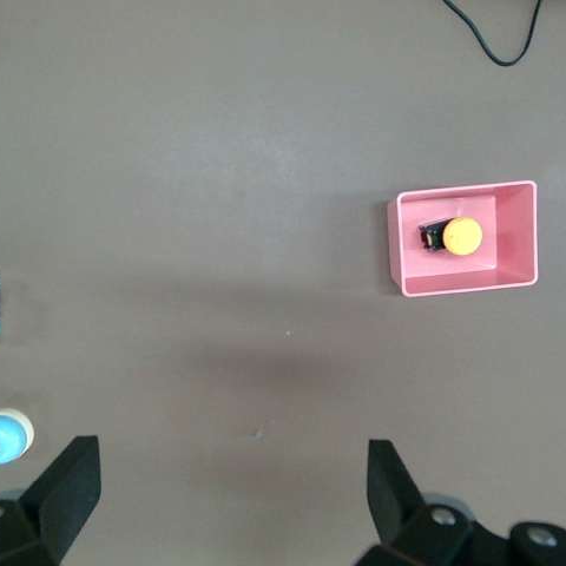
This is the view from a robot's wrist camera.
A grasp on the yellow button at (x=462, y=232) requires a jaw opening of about 38 millimeters.
